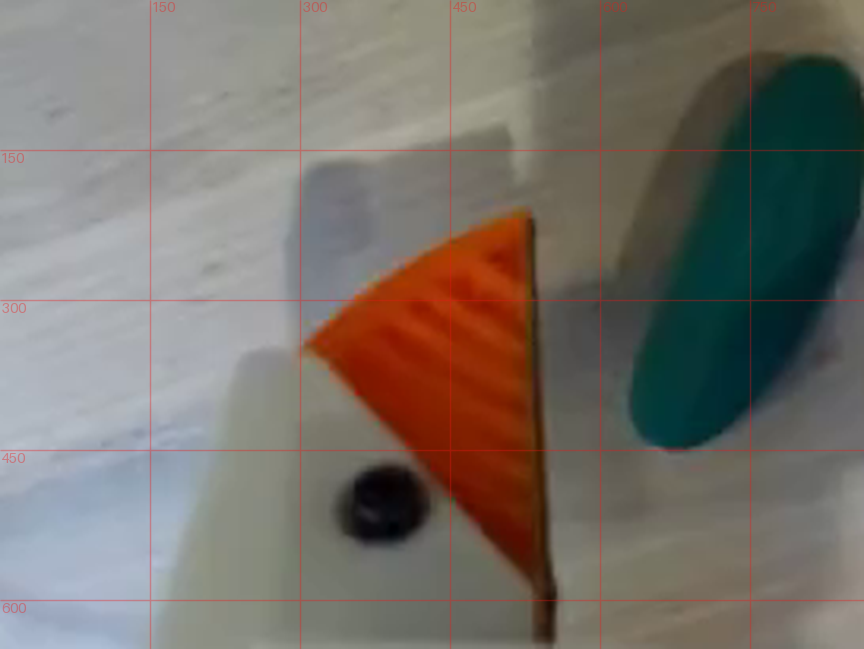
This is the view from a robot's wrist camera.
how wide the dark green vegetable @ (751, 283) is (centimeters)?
3
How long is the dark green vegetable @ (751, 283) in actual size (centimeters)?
9
